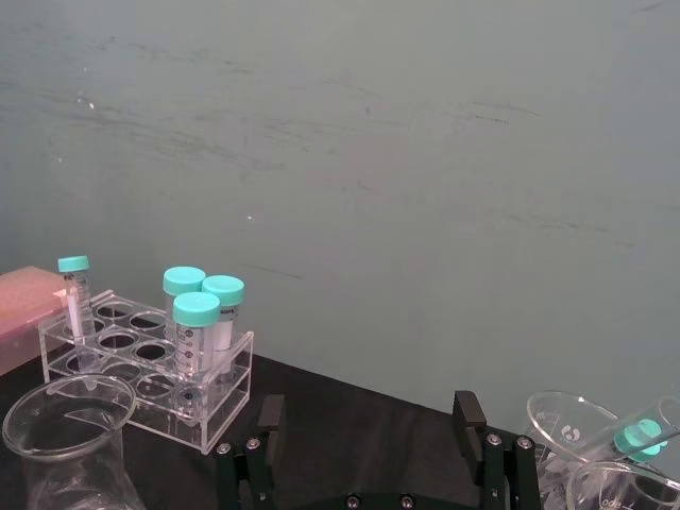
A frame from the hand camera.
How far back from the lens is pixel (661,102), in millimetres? 529
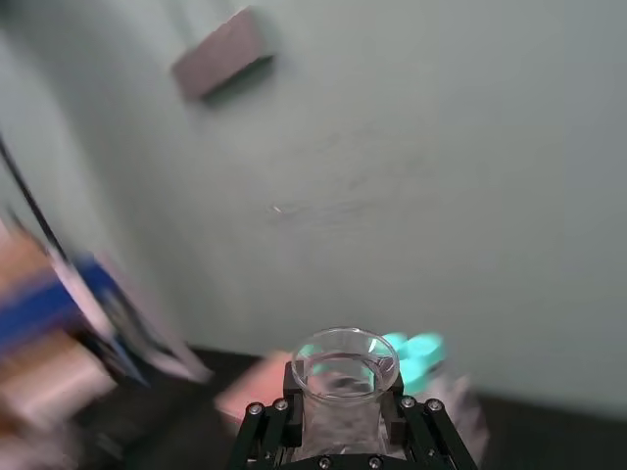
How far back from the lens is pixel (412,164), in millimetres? 644
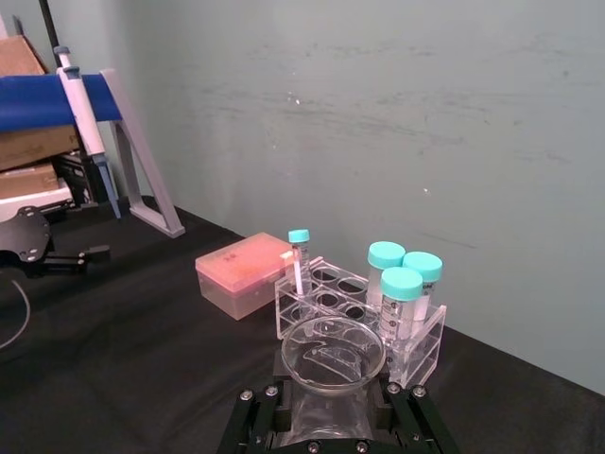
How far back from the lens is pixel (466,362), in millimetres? 386
